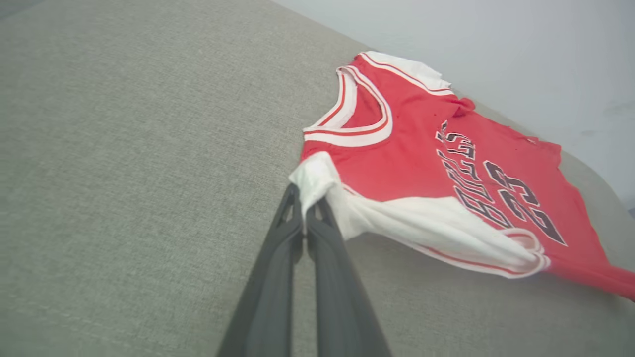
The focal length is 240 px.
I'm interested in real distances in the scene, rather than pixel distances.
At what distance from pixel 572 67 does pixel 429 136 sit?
2.031 ft

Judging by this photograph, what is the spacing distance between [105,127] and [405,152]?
0.275 meters

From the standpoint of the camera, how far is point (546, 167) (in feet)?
1.208

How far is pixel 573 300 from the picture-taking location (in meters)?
0.256

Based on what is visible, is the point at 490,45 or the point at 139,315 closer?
the point at 139,315

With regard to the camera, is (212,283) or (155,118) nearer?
(212,283)

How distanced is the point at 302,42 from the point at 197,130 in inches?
8.93

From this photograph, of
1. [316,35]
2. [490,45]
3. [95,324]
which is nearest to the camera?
[95,324]

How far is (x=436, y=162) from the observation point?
10.64 inches

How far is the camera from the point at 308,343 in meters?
0.160

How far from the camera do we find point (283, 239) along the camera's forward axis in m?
0.072

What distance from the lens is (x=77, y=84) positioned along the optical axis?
20.1 centimetres

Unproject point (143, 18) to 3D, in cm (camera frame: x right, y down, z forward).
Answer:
(-20.3, -17.7, 27.7)

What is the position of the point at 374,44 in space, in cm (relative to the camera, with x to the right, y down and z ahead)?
(15.1, -32.3, 63.0)

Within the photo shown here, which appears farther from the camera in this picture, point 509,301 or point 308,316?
point 509,301

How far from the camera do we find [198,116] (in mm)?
218

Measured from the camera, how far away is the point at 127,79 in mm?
218

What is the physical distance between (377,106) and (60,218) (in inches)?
11.86

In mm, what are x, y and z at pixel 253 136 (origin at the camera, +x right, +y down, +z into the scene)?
(-58, -30, 225)

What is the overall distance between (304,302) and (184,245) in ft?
0.298

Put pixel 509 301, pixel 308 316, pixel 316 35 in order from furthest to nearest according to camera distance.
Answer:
pixel 316 35 → pixel 509 301 → pixel 308 316

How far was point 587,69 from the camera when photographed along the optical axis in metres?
0.575

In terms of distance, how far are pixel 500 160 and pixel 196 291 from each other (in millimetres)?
384
